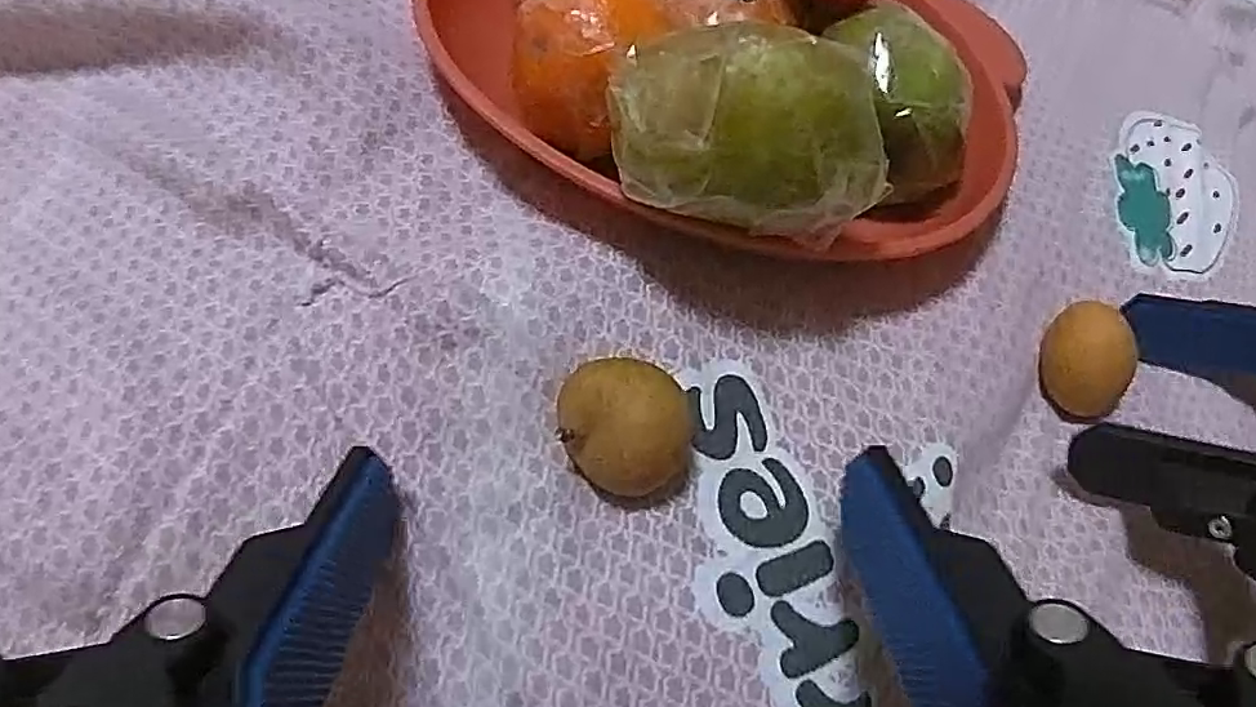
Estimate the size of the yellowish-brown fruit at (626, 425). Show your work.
True size ≈ 2.5 cm
Edges: (618, 356), (635, 502)
Apparent size = √((635 - 618)² + (502 - 356)²) = 147 px
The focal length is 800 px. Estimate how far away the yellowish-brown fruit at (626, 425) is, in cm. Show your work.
Distance from the camera = focal length × true size / apparent size = 800 × 2.5 / 147 = 13.6 cm
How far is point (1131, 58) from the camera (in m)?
0.24
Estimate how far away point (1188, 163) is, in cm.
21.4
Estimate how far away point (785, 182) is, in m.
0.13
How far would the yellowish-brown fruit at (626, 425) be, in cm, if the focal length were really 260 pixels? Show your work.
Distance from the camera = focal length × true size / apparent size = 260 × 2.5 / 147 = 4.4 cm
